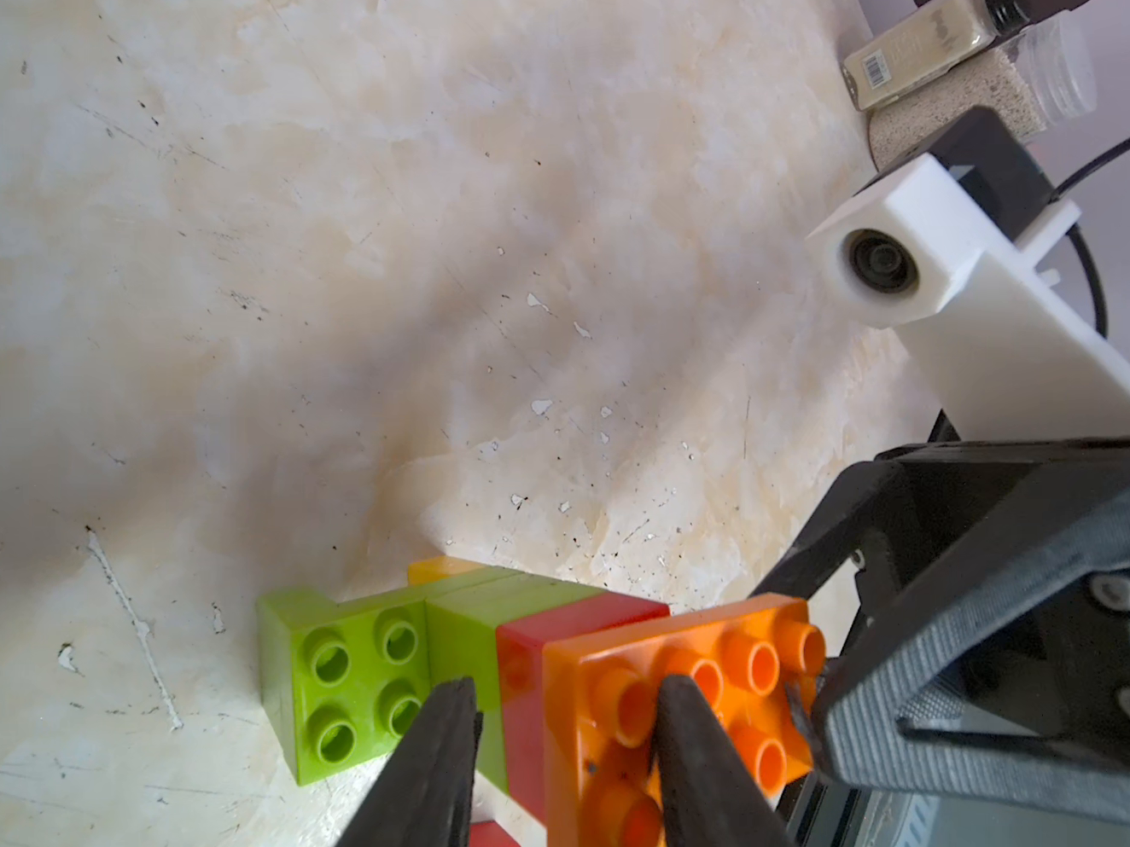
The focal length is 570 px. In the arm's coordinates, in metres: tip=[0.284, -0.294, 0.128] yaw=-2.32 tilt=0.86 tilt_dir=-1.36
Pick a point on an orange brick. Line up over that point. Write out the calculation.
Orange brick: pixel (749, 646)
Going straight down, the gripper lands at: (555, 711)
Offset right in the picture ≈ 0.035 m
Offset up in the picture ≈ 0.008 m
Picture right, in the arm's axes = (cos(yaw), sin(yaw)) = (cos(-2.32), sin(-2.32)) = (-0.681, -0.732)
Picture up, in the arm's axes = (-sin(yaw), cos(yaw)) = (0.732, -0.681)
Move = offset right · picture right + offset up · picture up = 0.035 · (-0.681, -0.732) + 0.008 · (0.732, -0.681) = (-0.018, -0.031) m
Target = tip + move = (0.284, -0.294) + (-0.018, -0.031) = (0.266, -0.325) m
Distance to move = √((-0.018)² + (-0.031)²) = 0.036 m
Lined up before moving (within 0.02 m)? 0.036 ≥ 0.02, so no
